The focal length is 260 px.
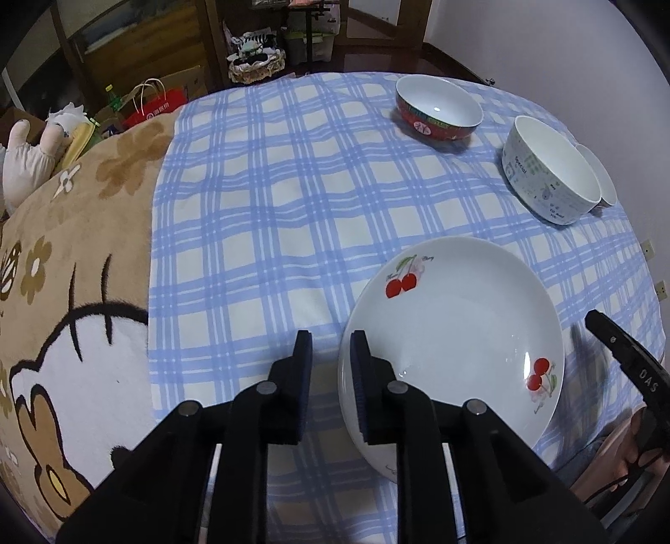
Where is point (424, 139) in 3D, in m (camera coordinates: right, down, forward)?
(0.109, -0.157, 0.260)

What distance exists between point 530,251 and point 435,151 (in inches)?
5.88

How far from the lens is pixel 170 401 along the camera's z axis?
15.5 cm

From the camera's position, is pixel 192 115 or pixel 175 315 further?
pixel 192 115

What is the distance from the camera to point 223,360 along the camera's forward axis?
0.175 meters

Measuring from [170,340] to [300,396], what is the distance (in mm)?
164

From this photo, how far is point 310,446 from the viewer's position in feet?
0.501

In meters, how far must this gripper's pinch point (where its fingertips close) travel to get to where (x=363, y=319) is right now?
0.032

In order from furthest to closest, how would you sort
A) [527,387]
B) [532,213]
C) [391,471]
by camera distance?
[532,213] → [527,387] → [391,471]

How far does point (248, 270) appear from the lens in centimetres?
19.8

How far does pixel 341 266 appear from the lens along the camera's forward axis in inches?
7.98

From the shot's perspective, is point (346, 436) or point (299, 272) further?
point (299, 272)

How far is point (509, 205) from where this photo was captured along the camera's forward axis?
0.223 meters

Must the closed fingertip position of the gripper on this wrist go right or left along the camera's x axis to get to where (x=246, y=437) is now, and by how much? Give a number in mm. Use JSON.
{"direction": "left", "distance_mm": 20}

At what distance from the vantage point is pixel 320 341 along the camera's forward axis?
0.180m

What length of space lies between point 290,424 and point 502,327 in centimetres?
18.8

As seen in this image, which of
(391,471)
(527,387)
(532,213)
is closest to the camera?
(391,471)

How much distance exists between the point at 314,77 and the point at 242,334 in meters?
0.370

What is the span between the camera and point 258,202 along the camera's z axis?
224 millimetres

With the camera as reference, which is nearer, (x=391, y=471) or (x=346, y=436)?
(x=391, y=471)

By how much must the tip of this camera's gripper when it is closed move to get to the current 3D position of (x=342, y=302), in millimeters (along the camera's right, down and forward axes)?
(8, -12, 62)

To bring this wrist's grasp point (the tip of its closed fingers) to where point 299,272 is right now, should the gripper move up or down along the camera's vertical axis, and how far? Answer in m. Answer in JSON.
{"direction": "up", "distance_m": 0.035}

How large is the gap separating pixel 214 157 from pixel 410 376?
0.949ft

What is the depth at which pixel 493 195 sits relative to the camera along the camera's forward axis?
0.740 feet

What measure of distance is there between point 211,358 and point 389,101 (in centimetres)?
36.0

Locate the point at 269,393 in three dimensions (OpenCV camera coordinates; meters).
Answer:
(-0.018, 0.035, 0.068)

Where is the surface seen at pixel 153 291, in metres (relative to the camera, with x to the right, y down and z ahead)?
(-0.158, 0.017, 0.190)
